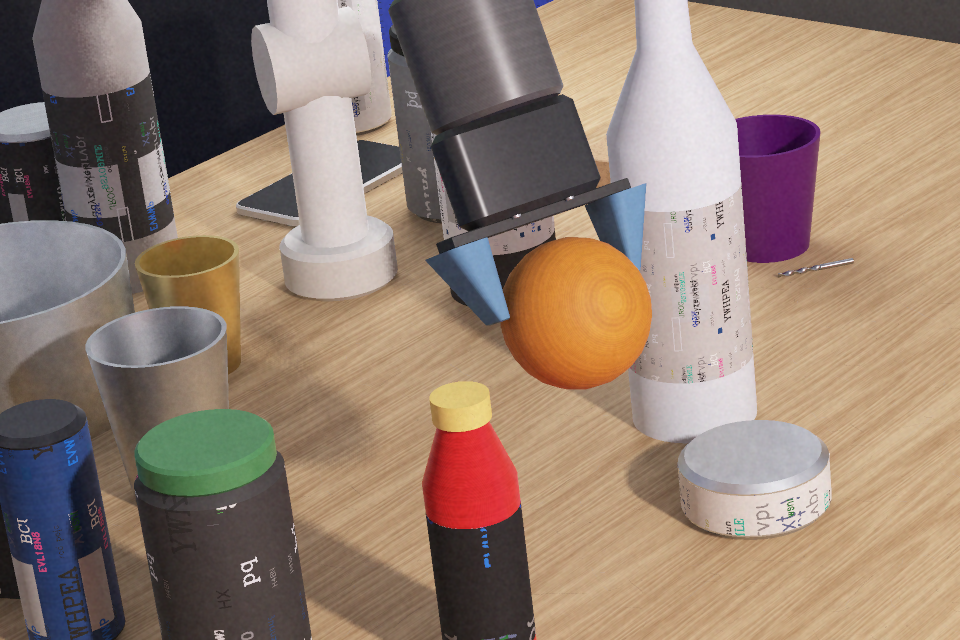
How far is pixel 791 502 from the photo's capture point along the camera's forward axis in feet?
4.692

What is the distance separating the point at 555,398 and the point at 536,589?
0.761 ft

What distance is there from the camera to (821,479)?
4.730ft

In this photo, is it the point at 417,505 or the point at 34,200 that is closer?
the point at 417,505

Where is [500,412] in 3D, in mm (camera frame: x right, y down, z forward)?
(13, 58, 1618)

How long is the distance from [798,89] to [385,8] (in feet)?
8.439

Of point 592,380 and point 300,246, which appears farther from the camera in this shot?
point 300,246

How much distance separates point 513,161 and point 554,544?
0.253 m

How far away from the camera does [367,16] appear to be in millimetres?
2064

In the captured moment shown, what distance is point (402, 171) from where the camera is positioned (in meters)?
1.919

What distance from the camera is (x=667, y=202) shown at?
4.886 ft

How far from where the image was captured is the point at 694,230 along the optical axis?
4.909ft

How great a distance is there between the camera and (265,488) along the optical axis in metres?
1.303

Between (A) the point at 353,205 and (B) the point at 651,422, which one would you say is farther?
(A) the point at 353,205

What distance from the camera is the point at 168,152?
247.4 cm

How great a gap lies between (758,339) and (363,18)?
1.760 ft

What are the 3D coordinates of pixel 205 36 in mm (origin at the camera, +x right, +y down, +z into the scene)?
(-262, -270, 2479)
